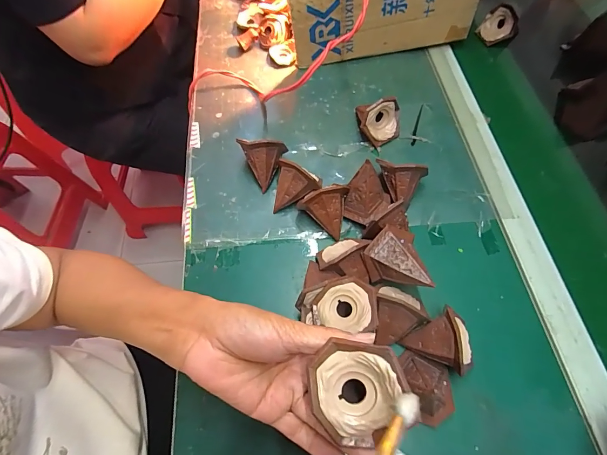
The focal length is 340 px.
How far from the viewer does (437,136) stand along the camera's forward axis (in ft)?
1.651

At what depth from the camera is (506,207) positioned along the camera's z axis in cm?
43.9

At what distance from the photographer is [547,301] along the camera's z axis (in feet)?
1.247

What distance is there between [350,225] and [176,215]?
863 mm

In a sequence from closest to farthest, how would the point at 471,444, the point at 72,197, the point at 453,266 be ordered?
the point at 471,444, the point at 453,266, the point at 72,197

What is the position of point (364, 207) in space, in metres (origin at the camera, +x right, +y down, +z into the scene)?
(0.075, -0.024, 0.414)

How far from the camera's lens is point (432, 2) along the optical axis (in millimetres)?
516

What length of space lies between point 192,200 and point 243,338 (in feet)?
0.903

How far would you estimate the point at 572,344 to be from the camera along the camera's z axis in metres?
0.358

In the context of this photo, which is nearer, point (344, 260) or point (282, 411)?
point (282, 411)

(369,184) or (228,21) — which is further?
(228,21)

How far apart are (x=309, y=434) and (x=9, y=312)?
0.258 metres

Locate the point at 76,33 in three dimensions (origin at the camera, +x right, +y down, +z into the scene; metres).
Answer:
(-0.346, -0.296, 0.512)

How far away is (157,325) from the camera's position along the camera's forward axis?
26.1cm

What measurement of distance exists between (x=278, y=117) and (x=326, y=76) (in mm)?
127

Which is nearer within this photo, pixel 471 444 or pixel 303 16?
pixel 471 444

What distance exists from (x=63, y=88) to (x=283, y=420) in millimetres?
705

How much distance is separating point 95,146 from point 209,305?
0.647 meters

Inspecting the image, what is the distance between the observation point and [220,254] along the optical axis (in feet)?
1.357

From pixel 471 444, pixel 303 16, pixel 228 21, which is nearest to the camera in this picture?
pixel 471 444

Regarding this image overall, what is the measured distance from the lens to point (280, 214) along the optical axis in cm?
43.9

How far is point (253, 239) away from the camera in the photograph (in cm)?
42.2

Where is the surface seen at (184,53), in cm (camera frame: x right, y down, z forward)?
(-25.6, -37.8, 72.5)
